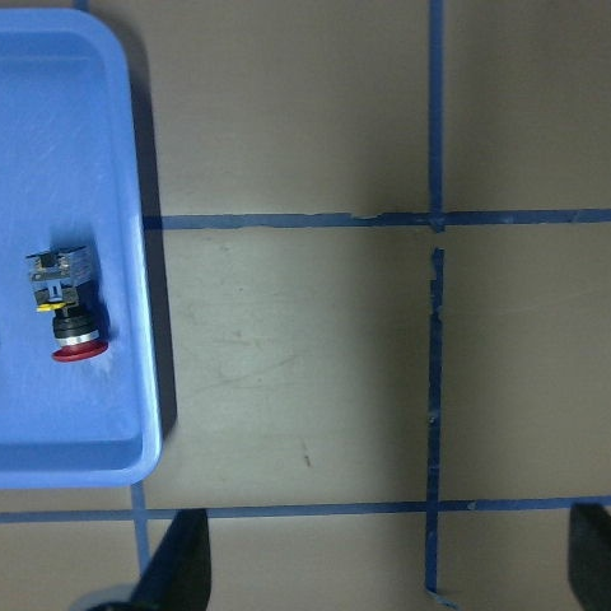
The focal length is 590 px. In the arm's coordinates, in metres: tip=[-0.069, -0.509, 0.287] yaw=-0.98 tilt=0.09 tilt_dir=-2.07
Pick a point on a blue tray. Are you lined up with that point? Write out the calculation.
Blue tray: at (33, 159)
Where the gripper would land: (341, 310)
Offset right in the picture ≈ -0.214 m
Offset up in the picture ≈ 0.115 m
Picture right, in the arm's axes = (cos(yaw), sin(yaw)) = (cos(-0.98), sin(-0.98)) = (0.557, -0.830)
Picture up, in the arm's axes = (-sin(yaw), cos(yaw)) = (0.830, 0.557)
Move = offset right × picture right + offset up × picture up = -0.214 × (0.557, -0.830) + 0.115 × (0.830, 0.557) = (-0.024, 0.242) m
Goal = tip + move = (-0.069, -0.509) + (-0.024, 0.242) = (-0.093, -0.267) m
Distance to move = √((-0.024)² + 0.242²) = 0.243 m
Lined up (within 0.02 m)? 0.243 ≥ 0.02, so no
